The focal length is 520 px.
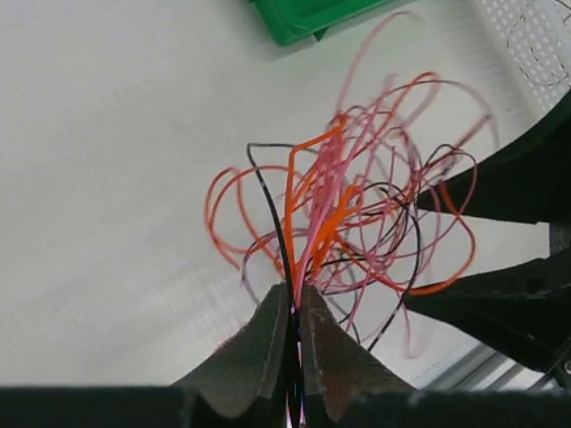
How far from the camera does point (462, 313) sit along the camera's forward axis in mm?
261

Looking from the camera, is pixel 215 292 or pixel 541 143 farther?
pixel 215 292

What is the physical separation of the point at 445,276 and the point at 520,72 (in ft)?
0.862

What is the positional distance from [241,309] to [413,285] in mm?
171

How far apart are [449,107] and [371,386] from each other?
520 millimetres

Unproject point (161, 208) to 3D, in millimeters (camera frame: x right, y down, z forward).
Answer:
(-105, -4, 439)

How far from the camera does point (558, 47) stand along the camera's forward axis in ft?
1.637

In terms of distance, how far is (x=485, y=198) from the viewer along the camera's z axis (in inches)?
11.92

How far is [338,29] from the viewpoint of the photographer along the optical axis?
52.7 centimetres

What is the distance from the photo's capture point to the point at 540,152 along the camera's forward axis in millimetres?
266

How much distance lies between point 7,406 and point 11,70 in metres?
0.461

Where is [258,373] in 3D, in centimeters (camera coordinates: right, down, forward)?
(-0.4, 2.6, 8.2)

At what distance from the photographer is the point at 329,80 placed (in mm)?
512

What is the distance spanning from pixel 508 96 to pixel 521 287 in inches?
16.15

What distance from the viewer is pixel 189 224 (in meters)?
0.444

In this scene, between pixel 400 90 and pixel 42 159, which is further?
pixel 400 90

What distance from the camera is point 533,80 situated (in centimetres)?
58.6

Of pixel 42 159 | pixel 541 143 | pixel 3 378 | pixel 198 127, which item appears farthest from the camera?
pixel 198 127

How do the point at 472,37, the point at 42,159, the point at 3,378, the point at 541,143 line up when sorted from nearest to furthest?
the point at 541,143 < the point at 3,378 < the point at 42,159 < the point at 472,37

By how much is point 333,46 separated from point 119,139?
23.0cm

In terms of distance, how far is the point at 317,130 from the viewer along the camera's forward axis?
1.633ft

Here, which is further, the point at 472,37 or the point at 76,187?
the point at 472,37

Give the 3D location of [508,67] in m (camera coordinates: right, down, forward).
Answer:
(0.255, -0.167, 0.584)
